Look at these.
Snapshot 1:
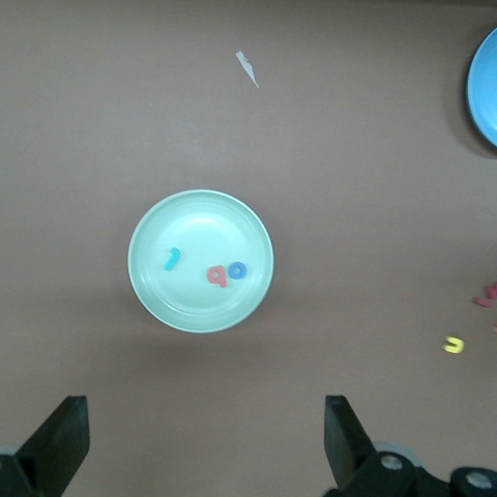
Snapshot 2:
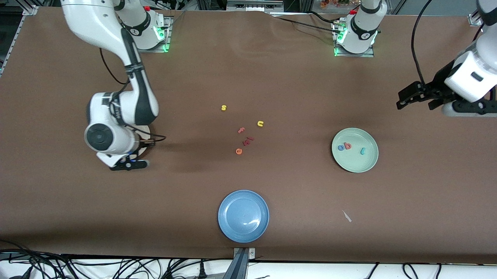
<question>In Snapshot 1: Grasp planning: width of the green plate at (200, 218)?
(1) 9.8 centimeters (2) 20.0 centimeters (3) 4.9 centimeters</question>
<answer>2</answer>
